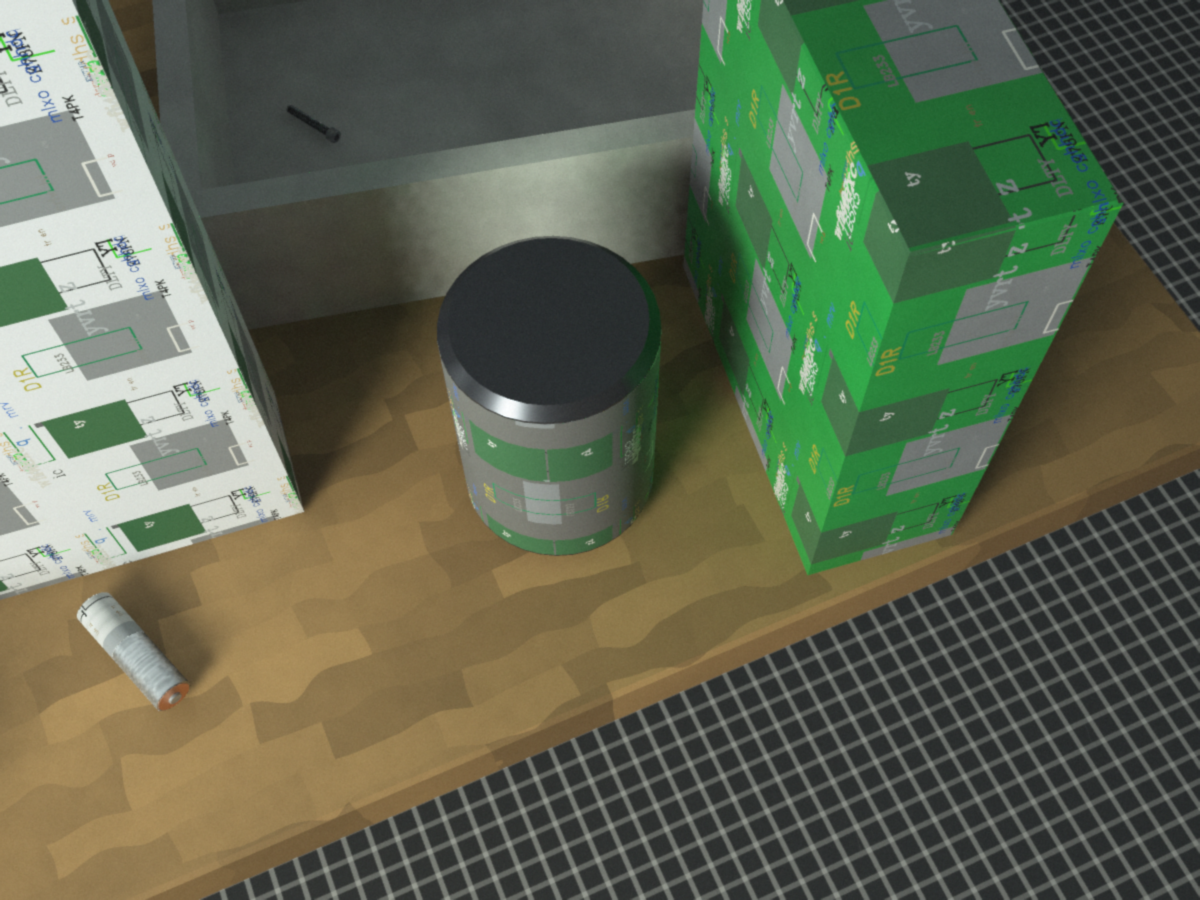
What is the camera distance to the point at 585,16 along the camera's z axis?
2.151 ft

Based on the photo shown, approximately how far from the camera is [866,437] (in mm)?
424

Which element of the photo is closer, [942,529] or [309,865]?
[942,529]

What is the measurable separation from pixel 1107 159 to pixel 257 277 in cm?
156.7

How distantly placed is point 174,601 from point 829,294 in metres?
0.275

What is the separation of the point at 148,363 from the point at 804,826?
1128mm

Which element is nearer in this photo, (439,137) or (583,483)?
(583,483)

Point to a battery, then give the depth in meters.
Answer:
(133, 651), 0.488 meters

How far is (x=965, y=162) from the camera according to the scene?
1.159 feet

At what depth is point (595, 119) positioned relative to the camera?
0.624 meters

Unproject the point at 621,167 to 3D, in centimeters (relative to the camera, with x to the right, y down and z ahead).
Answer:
(0.8, -11.1, 53.1)

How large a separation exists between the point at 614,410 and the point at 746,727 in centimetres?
108.2

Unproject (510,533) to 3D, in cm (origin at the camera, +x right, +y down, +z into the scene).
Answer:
(-3.4, 3.2, 50.9)

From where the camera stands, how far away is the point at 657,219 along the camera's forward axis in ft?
1.852

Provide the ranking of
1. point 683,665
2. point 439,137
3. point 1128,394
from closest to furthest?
1. point 683,665
2. point 1128,394
3. point 439,137

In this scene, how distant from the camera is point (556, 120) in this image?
0.624 meters

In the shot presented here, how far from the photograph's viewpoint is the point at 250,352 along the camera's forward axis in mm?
498

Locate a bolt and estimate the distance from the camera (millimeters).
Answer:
(312,122), 618 millimeters

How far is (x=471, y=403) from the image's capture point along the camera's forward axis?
435 mm
